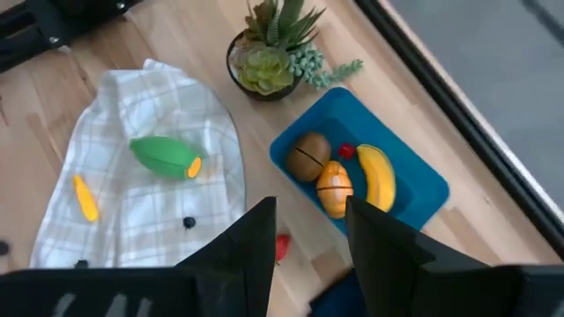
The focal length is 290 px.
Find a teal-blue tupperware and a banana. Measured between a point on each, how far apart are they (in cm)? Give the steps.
Teal-blue tupperware: at (414, 190), depth ≈ 38.4 cm
Banana: at (377, 176), depth ≈ 35.8 cm
Difference across the image ≈ 6.2 cm
Depth difference = 38.4 - 35.8 = 2.6 cm
Distance = sqrt(difference across the image^2 + depth difference^2) = sqrt(6.2^2 + 2.6^2) = 6.7 cm
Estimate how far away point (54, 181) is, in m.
0.389
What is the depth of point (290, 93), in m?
0.419
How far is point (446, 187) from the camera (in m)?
0.322
